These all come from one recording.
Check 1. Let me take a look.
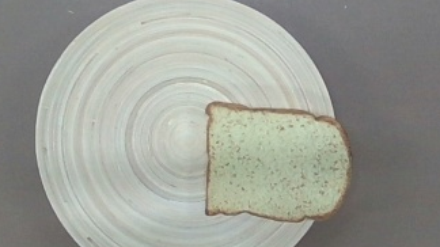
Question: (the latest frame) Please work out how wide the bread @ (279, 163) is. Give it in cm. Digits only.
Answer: 14.1

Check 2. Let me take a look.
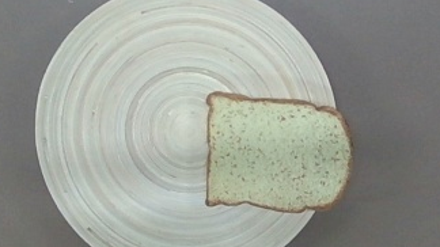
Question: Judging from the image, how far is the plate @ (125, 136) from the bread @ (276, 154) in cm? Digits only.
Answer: 15.7

